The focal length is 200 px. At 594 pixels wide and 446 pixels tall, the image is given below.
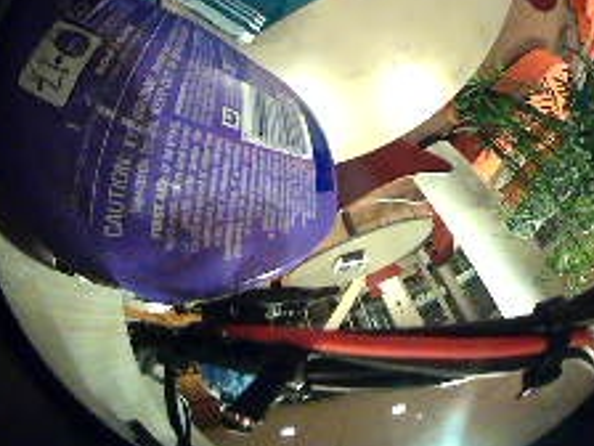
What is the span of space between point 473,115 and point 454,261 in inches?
157.13

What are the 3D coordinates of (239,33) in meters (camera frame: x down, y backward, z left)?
(-0.190, -0.148, 0.074)

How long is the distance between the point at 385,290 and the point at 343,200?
4019 millimetres

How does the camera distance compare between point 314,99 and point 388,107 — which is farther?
point 388,107

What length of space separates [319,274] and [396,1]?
1.304 meters

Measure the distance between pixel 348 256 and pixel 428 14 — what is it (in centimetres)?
101.2

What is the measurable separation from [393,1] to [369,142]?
0.923ft

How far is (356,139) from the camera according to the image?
1.221ft

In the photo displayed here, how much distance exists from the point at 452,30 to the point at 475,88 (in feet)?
3.180

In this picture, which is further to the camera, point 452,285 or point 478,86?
point 452,285

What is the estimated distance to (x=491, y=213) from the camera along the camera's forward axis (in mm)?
968

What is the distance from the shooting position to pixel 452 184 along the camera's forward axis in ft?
4.012

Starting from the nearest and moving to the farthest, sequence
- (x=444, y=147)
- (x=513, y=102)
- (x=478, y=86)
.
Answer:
(x=513, y=102) → (x=478, y=86) → (x=444, y=147)

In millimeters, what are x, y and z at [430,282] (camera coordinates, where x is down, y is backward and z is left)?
(1410, -3623, -2518)

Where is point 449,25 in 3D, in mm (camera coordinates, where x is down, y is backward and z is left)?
(-322, -163, -268)

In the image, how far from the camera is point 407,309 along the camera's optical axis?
3658 mm

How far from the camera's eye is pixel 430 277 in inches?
143.00

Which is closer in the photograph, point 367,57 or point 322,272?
point 367,57

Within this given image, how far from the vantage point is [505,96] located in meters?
0.579

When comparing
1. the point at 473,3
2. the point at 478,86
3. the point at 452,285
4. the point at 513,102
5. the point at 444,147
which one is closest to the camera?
the point at 473,3

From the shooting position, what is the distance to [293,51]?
210 mm

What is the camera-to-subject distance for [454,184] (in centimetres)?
120.1

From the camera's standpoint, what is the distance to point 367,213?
8.600 ft
